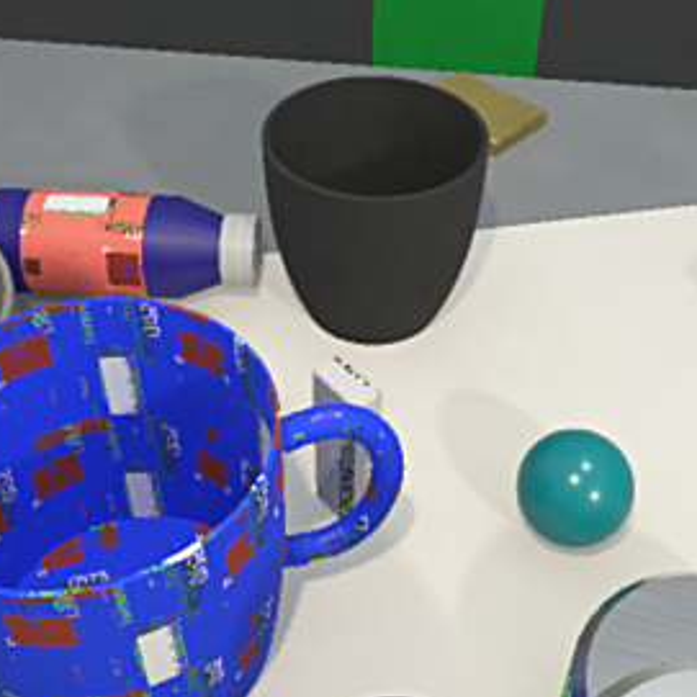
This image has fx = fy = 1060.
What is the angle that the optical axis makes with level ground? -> 44 degrees
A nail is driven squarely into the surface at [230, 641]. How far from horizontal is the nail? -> 3 degrees
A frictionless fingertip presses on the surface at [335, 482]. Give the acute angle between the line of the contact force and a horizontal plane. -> 0 degrees
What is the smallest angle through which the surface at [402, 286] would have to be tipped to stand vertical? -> 9 degrees
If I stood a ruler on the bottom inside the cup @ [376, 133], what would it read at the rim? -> 7.7 cm
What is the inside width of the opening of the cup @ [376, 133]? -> 8.0 cm
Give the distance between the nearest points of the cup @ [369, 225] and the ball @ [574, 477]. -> 7.6 cm
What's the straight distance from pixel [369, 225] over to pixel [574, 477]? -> 11.2 cm
